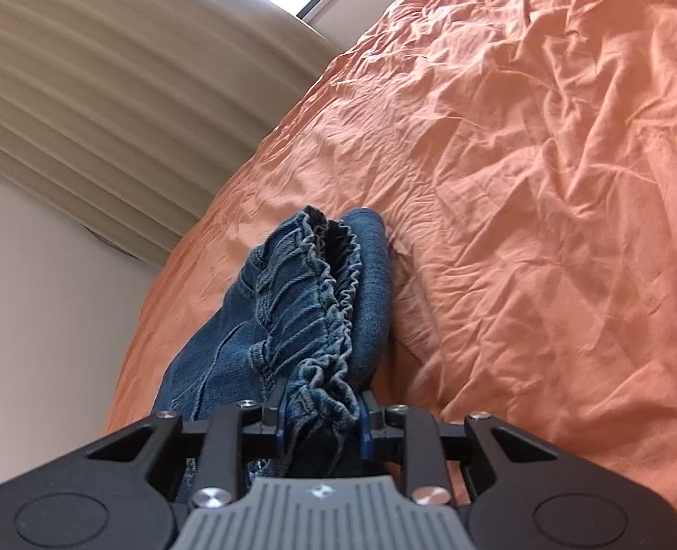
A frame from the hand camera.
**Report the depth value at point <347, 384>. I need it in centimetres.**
13.2 cm

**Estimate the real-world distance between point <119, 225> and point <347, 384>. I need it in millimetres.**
1933 mm

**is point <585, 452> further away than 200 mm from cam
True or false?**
false

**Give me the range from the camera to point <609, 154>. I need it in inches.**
5.9 in

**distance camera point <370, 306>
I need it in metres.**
0.163 m

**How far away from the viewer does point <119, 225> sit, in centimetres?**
167.2 cm

